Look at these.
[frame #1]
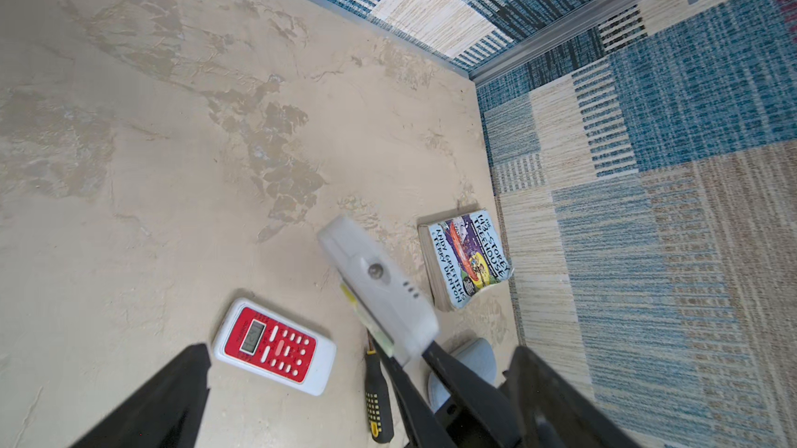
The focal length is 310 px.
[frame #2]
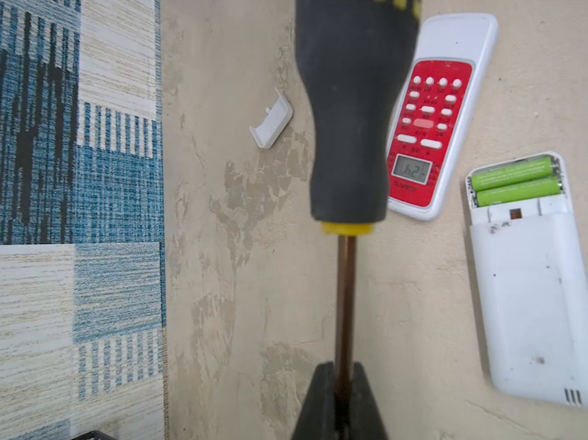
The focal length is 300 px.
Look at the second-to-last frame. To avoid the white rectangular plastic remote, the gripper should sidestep right.
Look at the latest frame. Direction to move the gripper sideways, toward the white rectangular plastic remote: right.
